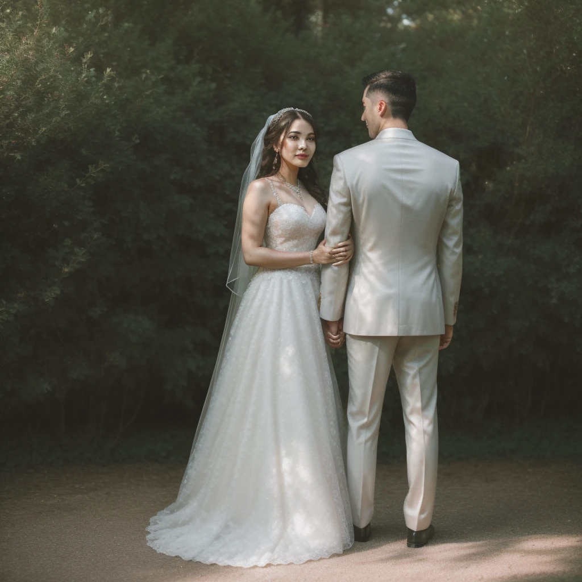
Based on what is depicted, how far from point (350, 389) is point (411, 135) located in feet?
4.26

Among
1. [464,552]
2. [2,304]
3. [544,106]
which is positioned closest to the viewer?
[464,552]

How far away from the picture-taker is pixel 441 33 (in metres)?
7.30

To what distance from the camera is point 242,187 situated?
14.2ft

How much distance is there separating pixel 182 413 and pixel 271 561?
10.5ft

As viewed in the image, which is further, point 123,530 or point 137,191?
point 137,191

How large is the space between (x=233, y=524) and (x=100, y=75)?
356 centimetres

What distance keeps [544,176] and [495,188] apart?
473 millimetres

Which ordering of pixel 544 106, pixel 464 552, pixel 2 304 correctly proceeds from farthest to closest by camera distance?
pixel 544 106 → pixel 2 304 → pixel 464 552

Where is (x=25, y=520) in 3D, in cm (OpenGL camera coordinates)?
(-158, -137, -428)

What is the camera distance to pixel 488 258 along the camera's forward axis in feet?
19.0

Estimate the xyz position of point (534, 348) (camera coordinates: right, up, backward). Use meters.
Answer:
(2.09, -0.50, -6.16)

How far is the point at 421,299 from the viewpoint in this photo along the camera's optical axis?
11.5 ft

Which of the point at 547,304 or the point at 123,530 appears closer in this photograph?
the point at 123,530

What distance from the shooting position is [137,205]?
5.48 metres

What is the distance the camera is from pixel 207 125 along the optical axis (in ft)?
19.6

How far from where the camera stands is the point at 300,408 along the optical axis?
12.0ft

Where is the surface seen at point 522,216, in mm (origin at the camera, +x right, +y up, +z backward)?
(1977, 633, -6125)

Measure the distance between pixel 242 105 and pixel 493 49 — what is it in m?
2.22

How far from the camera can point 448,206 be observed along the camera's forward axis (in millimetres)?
3527

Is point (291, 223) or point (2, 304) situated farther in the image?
point (2, 304)

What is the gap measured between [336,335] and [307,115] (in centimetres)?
124

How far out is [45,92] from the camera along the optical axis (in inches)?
184
